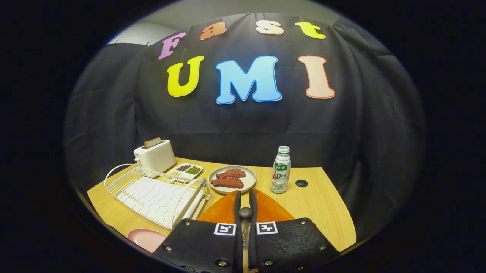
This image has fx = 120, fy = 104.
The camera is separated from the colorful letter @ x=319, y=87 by 50.2cm.
